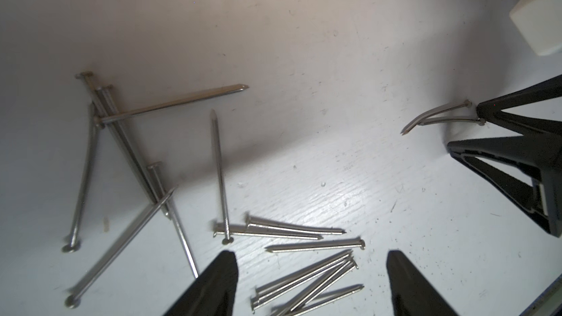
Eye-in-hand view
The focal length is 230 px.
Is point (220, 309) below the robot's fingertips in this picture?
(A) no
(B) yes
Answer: (B)
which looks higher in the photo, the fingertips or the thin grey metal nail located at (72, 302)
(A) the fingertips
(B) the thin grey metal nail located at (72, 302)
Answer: (A)
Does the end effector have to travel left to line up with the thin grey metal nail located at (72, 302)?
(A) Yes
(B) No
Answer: (A)
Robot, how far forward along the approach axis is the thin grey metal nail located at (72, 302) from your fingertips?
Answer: 0.2 in
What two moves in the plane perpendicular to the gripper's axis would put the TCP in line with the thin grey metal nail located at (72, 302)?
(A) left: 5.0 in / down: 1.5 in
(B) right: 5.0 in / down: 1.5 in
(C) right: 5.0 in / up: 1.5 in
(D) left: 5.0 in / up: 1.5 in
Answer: (A)
